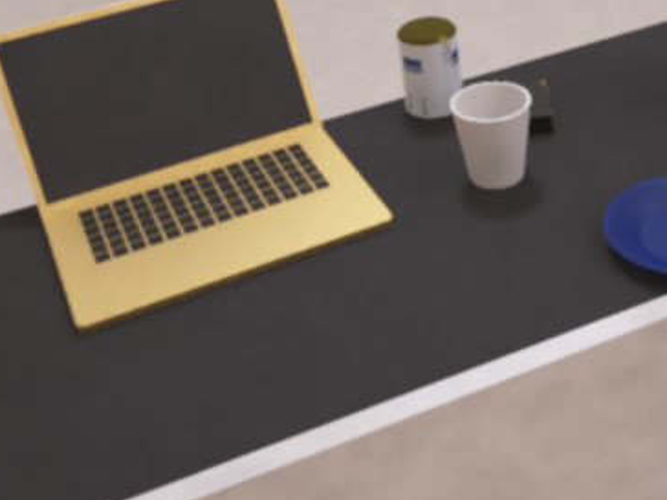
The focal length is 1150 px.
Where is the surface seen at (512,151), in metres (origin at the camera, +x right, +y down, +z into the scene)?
(0.194, -0.107, 1.234)

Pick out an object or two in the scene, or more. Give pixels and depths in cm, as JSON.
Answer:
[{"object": "laptop", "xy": [174, 145], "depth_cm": 136.8}, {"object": "can", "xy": [429, 66], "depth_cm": 136.1}]

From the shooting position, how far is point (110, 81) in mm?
1343

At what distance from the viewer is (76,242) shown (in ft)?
4.217

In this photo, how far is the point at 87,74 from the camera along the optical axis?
1336 mm

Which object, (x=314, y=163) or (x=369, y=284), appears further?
(x=314, y=163)

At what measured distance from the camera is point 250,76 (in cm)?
138.1

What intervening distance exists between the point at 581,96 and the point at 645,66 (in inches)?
4.34

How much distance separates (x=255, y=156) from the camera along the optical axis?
1.377 m

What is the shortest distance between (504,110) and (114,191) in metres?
0.458

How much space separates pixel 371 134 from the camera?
140.3 centimetres

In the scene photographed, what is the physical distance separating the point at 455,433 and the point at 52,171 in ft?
2.342

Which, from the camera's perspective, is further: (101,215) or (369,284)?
(101,215)

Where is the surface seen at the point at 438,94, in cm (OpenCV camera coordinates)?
(12.7, -18.9, 138.4)

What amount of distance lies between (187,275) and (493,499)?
0.479 meters

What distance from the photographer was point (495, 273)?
1.146 m

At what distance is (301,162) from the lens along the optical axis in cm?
134.9
